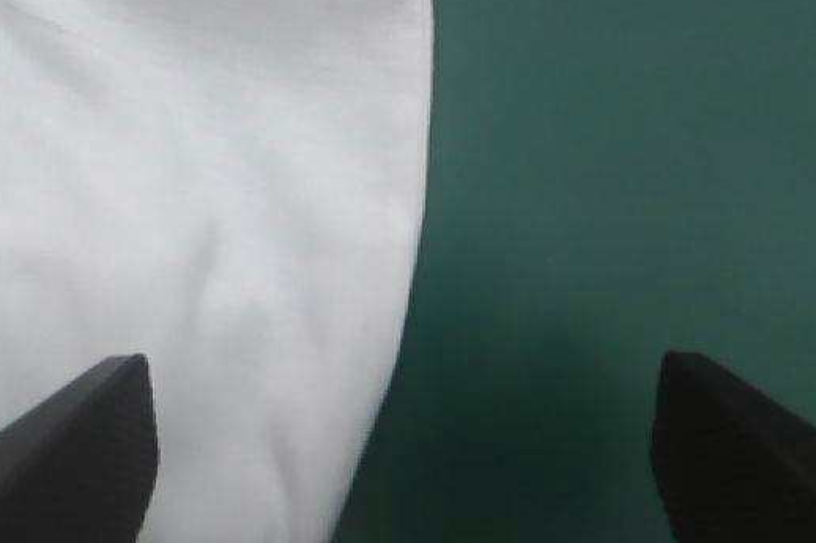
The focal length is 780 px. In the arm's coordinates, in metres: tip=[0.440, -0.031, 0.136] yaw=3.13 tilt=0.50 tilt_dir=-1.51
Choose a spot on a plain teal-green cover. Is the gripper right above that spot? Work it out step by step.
Plain teal-green cover: pixel (663, 131)
Spot straight below the gripper: (404, 381)
Offset right in the picture ≈ 0.057 m
Offset up in the picture ≈ 0.057 m
Picture right, in the arm's axes = (cos(yaw), sin(yaw)) = (cos(3.13), sin(3.13)) = (-1.000, 0.012)
Picture up, in the arm's axes = (-sin(yaw), cos(yaw)) = (-0.012, -1.000)
Move = offset right · picture right + offset up · picture up = 0.057 · (-1.000, 0.012) + 0.057 · (-0.012, -1.000) = (-0.058, -0.056) m
Target = tip + move = (0.440, -0.031) + (-0.058, -0.056) = (0.382, -0.087) m
Length of the move = √((-0.058)² + (-0.056)²) = 0.081 m
Lined up (within 0.02 m)? 0.081 ≥ 0.02, so no
